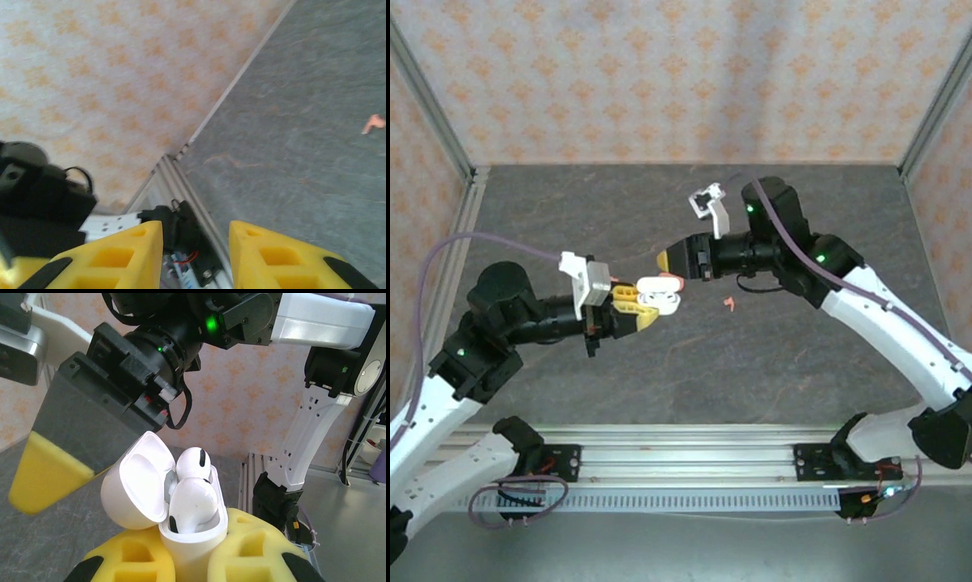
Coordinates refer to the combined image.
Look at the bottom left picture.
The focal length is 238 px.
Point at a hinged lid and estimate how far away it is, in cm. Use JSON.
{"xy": [134, 487], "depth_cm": 7.5}
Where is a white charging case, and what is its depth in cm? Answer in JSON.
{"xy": [192, 537], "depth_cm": 7.1}
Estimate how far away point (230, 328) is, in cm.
19.9
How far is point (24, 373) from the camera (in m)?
0.164
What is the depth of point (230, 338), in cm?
20.9
